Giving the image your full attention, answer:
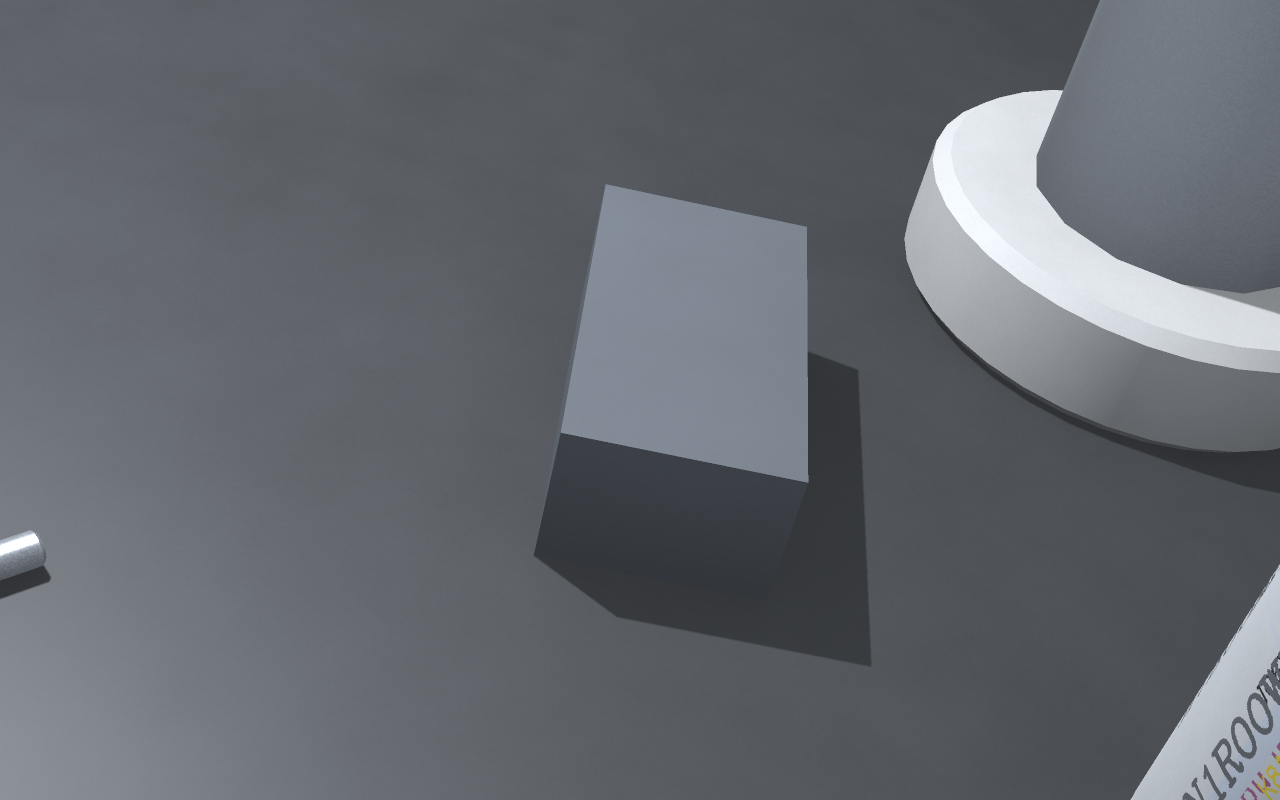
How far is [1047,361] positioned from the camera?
422 mm

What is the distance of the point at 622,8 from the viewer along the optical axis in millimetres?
563

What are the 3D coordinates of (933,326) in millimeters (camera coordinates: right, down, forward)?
(82, -20, 450)

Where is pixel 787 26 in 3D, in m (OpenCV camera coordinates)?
(0.053, -0.133, 0.578)

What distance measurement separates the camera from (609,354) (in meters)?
0.352

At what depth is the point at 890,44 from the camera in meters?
0.583

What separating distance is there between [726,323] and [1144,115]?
12.7 cm

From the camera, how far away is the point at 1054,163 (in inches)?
17.39

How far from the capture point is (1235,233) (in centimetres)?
41.5

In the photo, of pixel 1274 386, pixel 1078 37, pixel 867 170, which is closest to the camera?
pixel 1274 386

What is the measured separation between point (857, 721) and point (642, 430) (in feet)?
0.245

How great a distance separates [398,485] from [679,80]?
22.1 cm

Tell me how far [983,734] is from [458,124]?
9.64 inches

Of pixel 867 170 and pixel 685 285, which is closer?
pixel 685 285

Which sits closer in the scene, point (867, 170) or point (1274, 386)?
point (1274, 386)

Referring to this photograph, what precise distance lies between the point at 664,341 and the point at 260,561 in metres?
0.099

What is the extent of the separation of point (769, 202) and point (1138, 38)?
0.121 meters

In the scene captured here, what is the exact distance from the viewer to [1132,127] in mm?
413

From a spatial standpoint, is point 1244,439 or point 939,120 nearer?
point 1244,439

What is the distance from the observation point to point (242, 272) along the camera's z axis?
0.408 m

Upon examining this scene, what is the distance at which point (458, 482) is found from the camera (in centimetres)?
36.5

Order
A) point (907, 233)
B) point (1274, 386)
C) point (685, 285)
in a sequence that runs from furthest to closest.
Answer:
point (907, 233)
point (1274, 386)
point (685, 285)

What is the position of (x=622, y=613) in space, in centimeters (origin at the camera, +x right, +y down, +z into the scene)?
(-0.4, 4.5, 34.4)
